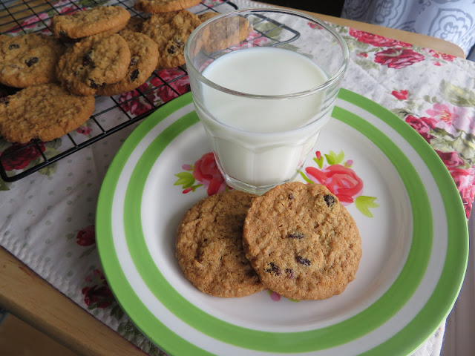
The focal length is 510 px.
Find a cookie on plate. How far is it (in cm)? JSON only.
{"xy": [302, 241], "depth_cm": 26.7}
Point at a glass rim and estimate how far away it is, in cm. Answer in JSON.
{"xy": [268, 96], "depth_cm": 25.0}
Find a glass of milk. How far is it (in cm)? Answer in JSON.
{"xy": [263, 90], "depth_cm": 29.0}
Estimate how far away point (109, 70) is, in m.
0.351
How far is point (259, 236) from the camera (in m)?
0.265
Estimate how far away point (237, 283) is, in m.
0.262
